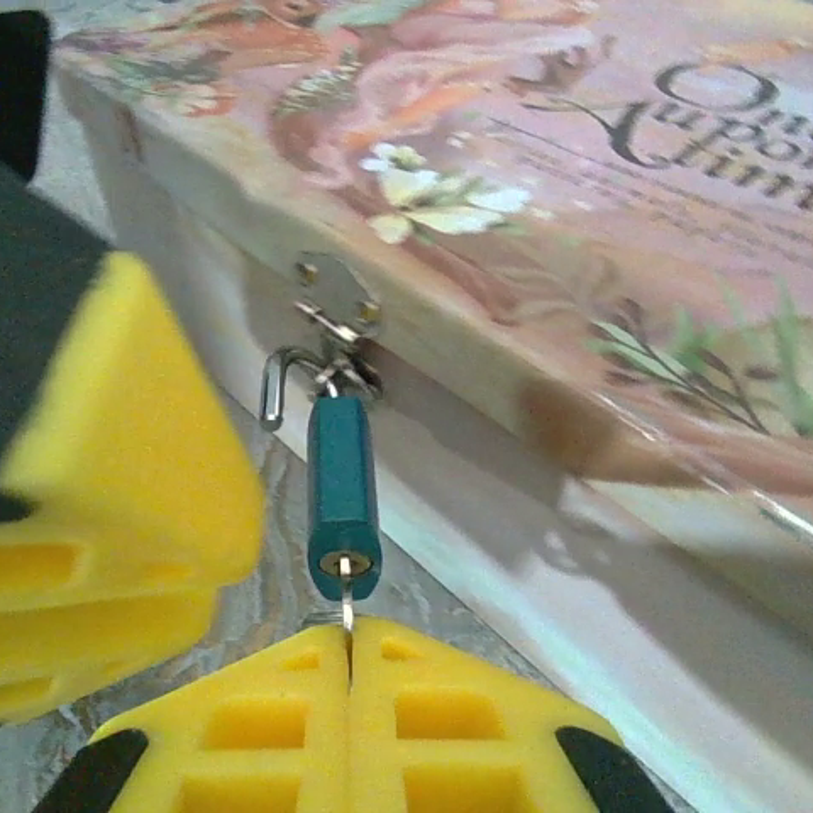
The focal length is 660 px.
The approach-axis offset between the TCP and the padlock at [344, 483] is 2 centimeters.
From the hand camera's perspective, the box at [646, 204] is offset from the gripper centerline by 5 centimeters up.
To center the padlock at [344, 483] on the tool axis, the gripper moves 0 centimeters to the left and 2 centimeters up.
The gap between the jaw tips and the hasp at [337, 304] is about 6 centimeters.
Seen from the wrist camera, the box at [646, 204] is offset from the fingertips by 6 centimeters to the right.
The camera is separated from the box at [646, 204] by 12 centimeters.
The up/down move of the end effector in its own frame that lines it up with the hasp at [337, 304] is 4 centimeters up.
